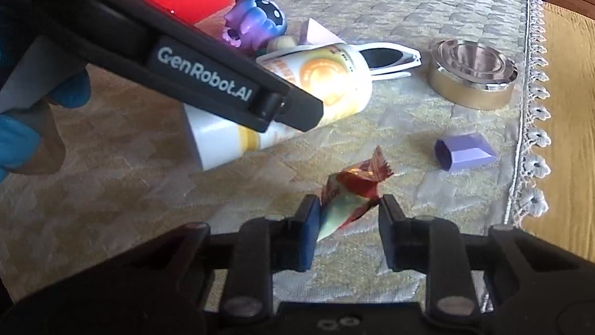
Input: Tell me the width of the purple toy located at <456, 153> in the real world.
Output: roughly 2.1 cm
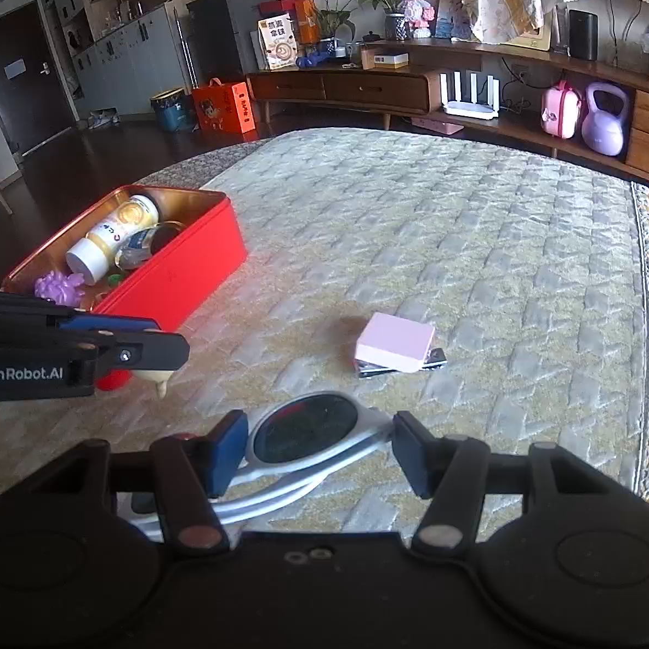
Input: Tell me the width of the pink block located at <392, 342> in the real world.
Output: roughly 4.1 cm
